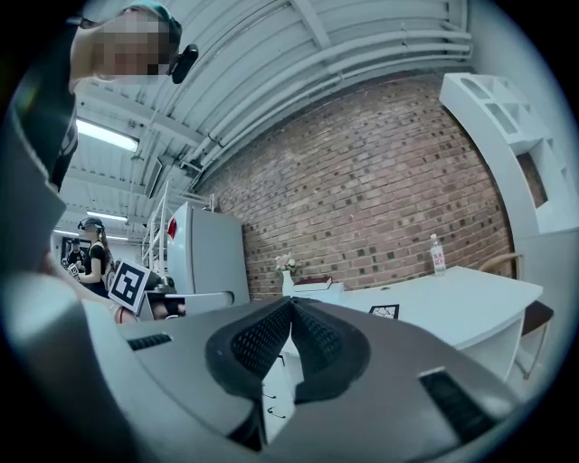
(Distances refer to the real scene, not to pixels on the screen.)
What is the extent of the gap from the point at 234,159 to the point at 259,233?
116.5cm

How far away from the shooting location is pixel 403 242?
0.68 m

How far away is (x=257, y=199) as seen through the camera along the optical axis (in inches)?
52.32

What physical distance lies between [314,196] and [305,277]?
61.7cm

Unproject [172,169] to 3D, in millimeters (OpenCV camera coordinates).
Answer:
(-1861, -931, 1658)

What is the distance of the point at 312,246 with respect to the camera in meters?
0.98

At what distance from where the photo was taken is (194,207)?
2.944ft

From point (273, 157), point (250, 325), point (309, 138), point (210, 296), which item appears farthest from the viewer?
point (273, 157)

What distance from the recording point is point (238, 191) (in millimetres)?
1508

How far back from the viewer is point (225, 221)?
114.5 cm

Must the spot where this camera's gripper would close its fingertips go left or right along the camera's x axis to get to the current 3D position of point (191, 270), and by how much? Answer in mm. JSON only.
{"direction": "left", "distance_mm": 658}

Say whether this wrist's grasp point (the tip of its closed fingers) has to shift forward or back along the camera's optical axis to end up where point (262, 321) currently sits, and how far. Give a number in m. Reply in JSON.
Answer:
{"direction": "back", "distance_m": 0.039}

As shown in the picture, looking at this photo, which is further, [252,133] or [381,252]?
[252,133]

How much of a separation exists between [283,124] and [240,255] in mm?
1468

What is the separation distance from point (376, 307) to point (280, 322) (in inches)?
21.94

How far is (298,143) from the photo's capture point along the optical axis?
1167 millimetres

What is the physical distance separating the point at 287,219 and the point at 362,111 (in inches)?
45.77

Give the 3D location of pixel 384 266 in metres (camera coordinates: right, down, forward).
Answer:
(0.582, 0.236, 0.728)

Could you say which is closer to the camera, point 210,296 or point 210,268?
point 210,296

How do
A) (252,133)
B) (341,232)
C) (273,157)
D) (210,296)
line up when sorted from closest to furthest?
(210,296)
(341,232)
(273,157)
(252,133)

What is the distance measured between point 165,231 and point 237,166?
1.14m

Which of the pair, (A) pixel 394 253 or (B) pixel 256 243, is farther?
(B) pixel 256 243

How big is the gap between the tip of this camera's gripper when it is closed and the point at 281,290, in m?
1.07

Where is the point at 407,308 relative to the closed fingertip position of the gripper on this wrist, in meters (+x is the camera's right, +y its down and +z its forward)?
(0.442, 0.246, 0.259)

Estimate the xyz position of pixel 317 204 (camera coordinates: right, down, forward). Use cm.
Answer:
(21.1, -17.7, 100.2)

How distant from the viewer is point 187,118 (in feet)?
4.09

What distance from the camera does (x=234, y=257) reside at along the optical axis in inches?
44.76
